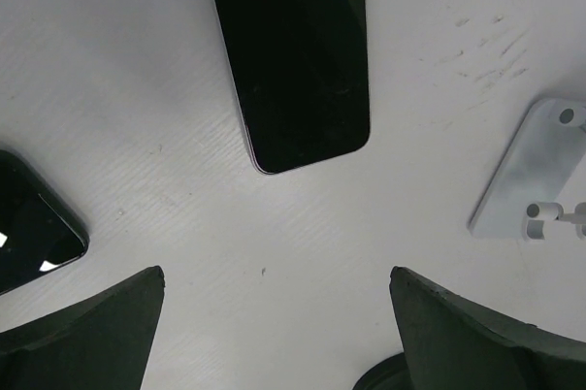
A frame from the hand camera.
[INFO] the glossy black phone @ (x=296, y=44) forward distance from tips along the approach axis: 101 mm
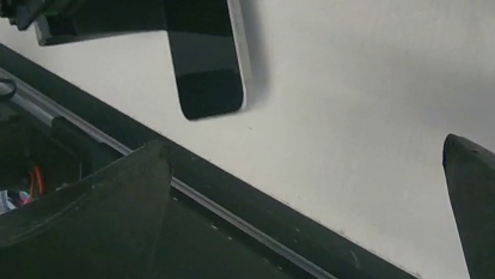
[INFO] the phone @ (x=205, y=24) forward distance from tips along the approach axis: 121 mm
